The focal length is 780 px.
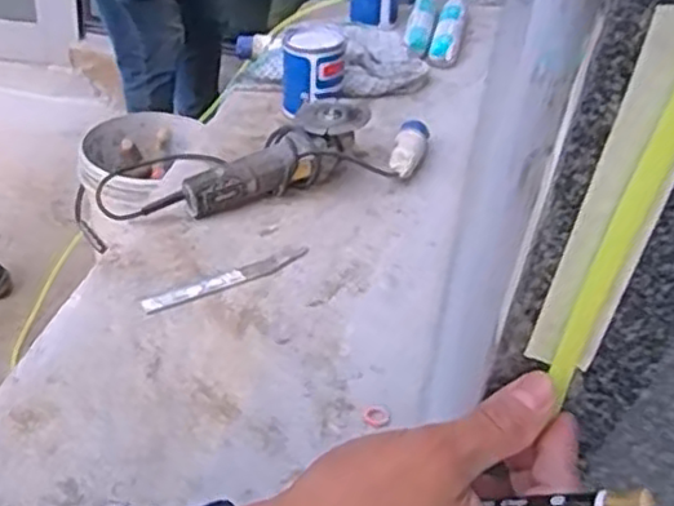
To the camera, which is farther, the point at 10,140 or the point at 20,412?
the point at 10,140

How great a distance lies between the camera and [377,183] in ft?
3.78

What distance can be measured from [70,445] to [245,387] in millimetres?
190

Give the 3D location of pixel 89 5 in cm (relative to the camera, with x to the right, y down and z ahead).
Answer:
(-74.1, -74.1, 228.9)

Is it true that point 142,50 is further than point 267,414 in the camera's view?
Yes

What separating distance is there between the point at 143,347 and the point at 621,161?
26.47 inches

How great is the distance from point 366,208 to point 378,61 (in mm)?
427

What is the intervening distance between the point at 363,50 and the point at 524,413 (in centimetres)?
120.0

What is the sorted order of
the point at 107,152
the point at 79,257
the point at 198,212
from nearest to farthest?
the point at 198,212, the point at 107,152, the point at 79,257

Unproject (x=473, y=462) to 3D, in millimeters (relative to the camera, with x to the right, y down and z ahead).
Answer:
(51, 80, 308)

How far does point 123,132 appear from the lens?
1705mm

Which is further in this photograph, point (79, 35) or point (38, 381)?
point (79, 35)

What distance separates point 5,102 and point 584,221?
2.53m

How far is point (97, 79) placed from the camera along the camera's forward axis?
2414 millimetres

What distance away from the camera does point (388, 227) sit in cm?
107.0

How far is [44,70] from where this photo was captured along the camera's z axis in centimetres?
244.1

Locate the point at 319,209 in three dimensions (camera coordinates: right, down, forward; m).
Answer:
(-0.028, -0.061, 1.115)

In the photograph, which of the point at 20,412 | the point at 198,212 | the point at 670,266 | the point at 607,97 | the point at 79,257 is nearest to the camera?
the point at 607,97

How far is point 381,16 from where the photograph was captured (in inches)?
63.68

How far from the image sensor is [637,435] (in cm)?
34.2

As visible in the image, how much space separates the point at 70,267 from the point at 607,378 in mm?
1687

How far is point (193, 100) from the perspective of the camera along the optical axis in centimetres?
212.3

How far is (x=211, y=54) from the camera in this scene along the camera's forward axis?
6.826 ft
